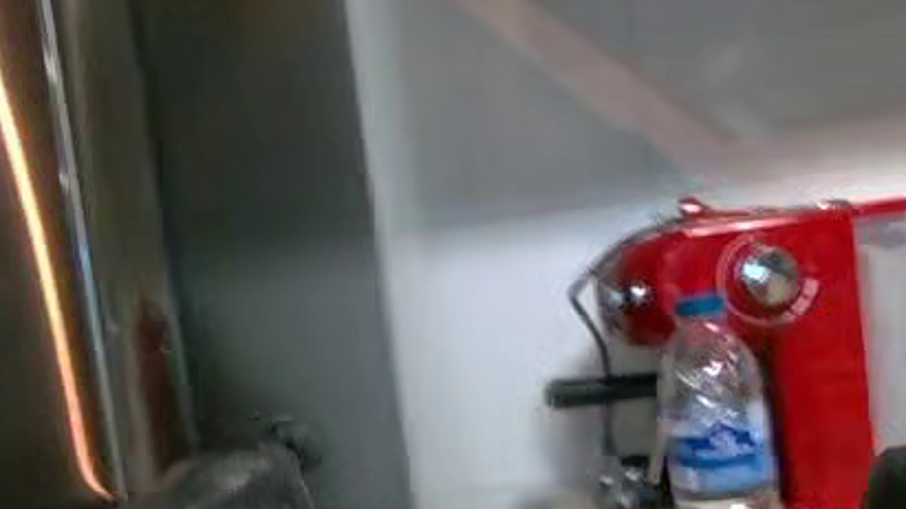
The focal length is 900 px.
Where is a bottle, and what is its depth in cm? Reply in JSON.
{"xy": [715, 417], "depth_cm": 51.5}
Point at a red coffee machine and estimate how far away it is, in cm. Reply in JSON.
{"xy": [821, 285], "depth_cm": 67.5}
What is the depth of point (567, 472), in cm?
93.0
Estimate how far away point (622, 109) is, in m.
0.90
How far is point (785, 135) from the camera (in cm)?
89.3
